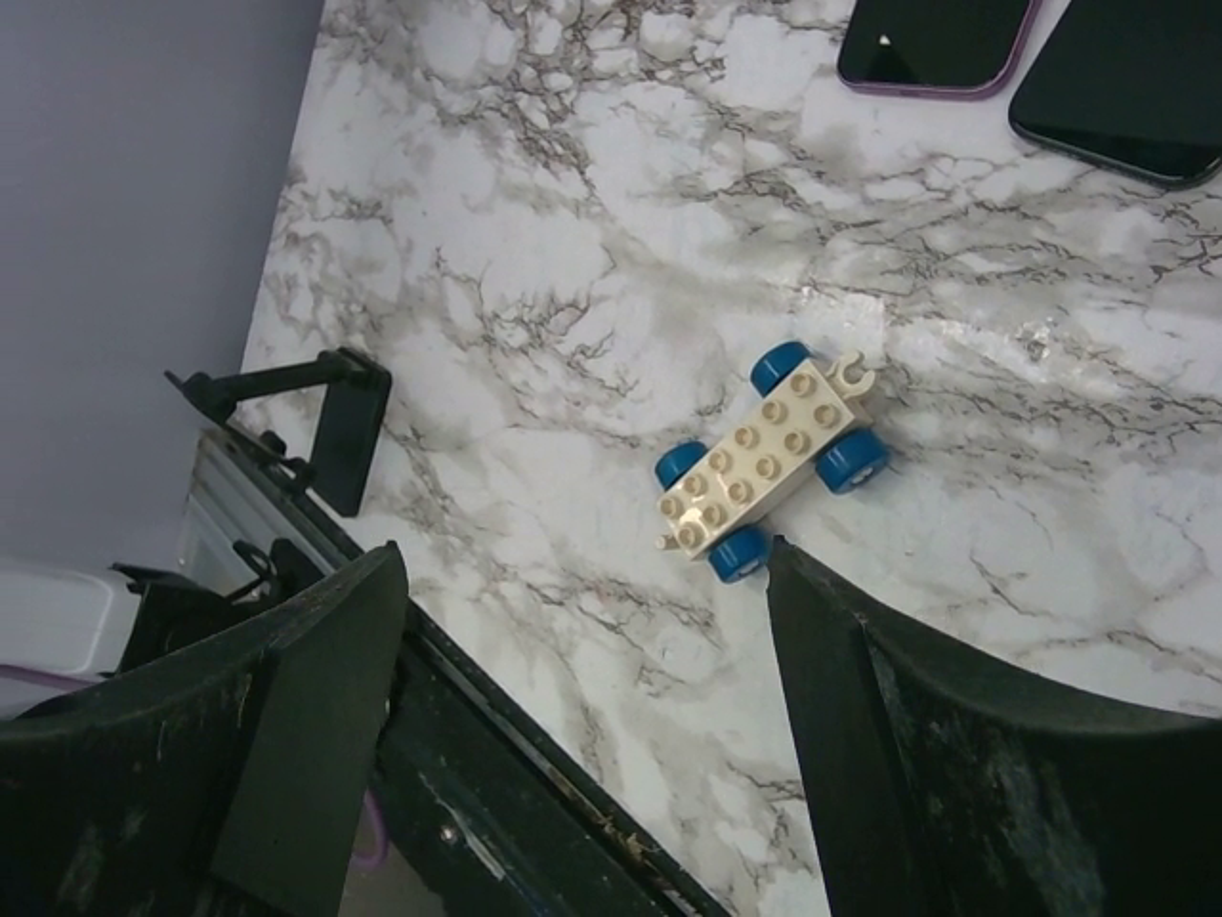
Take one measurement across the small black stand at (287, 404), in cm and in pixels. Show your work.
True size ≈ 8.5 cm
Opposite edges: (254, 453), (325, 351)
Apparent size = √((325 - 254)² + (453 - 351)²) = 124 px
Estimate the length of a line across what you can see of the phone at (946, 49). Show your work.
True size ≈ 7.0 cm
Opposite edges: (841, 49), (1020, 49)
Apparent size = 1020 - 841 = 179 px
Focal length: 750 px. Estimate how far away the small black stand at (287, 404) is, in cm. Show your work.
Distance = focal length × true size / apparent size = 750 × 8.5 / 124 = 51.4 cm
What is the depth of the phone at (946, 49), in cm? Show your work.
Distance = focal length × true size / apparent size = 750 × 7.0 / 179 = 29.3 cm
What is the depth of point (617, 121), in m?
0.397
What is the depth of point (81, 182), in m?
0.581
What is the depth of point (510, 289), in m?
0.447
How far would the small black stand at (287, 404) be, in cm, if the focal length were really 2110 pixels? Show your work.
Distance = focal length × true size / apparent size = 2110 × 8.5 / 124 = 144.6 cm
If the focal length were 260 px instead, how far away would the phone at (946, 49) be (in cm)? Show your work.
Distance = focal length × true size / apparent size = 260 × 7.0 / 179 = 10.2 cm
